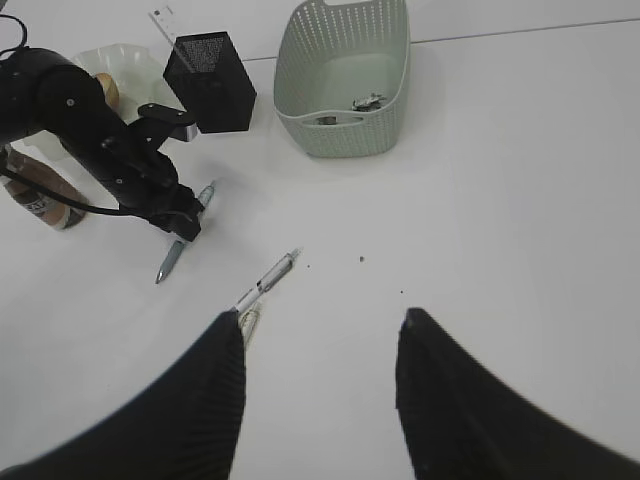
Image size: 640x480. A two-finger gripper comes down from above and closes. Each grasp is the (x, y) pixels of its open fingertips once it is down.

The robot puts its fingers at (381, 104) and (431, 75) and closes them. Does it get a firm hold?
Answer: Yes

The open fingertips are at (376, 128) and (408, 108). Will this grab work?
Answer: No

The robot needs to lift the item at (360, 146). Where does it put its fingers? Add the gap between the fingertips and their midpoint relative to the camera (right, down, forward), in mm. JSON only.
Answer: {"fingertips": [[390, 97], [422, 86]], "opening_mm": 38, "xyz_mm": [98, -150, 572]}

